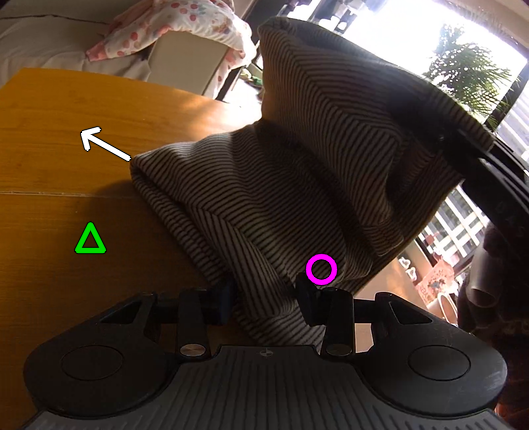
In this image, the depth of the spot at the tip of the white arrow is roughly 0.183 meters.
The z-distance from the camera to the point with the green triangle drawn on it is 0.133 meters.
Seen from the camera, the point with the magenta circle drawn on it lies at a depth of 0.150 meters.
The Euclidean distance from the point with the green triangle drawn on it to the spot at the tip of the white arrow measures 0.126 meters.
